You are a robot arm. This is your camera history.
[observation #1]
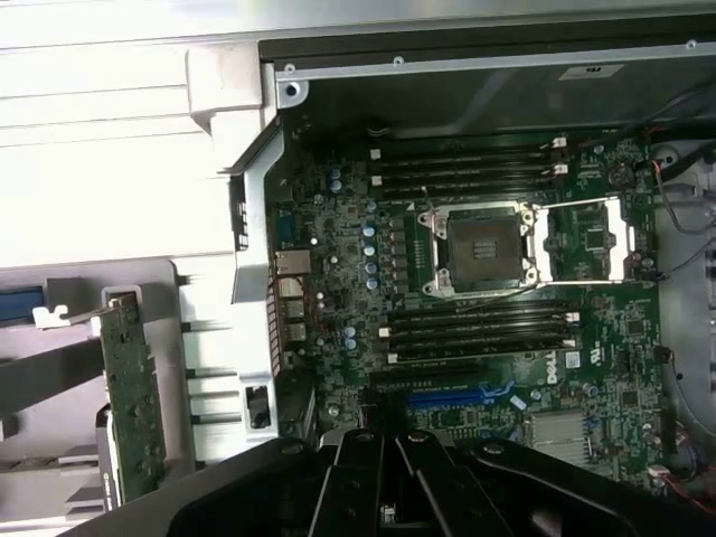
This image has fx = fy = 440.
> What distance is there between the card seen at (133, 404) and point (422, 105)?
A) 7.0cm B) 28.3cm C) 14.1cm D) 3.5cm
B) 28.3cm
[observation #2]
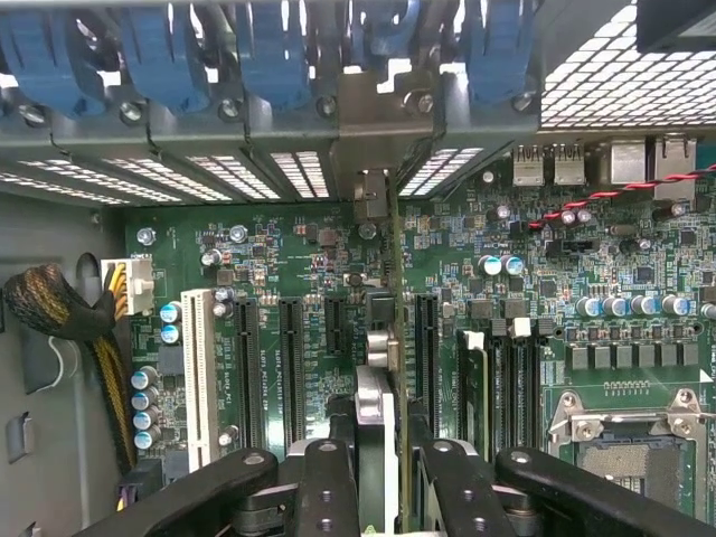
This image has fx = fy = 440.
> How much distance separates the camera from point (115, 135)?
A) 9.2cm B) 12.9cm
A) 9.2cm
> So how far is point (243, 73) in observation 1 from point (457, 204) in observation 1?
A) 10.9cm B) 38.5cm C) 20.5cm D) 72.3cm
C) 20.5cm
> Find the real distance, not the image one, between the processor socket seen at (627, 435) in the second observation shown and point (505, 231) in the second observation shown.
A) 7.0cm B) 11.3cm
B) 11.3cm
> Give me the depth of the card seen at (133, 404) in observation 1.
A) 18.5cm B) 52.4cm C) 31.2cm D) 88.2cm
C) 31.2cm
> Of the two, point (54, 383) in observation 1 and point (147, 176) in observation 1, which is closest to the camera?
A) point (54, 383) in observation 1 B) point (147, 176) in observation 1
A) point (54, 383) in observation 1
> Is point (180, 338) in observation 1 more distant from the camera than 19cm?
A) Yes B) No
A) Yes
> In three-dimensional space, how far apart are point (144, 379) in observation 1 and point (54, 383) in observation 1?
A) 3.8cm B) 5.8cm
B) 5.8cm
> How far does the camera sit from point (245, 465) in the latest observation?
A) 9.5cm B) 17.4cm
A) 9.5cm
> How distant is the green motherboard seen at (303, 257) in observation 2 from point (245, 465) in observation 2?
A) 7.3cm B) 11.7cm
B) 11.7cm
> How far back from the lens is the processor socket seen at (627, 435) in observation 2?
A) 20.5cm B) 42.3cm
A) 20.5cm
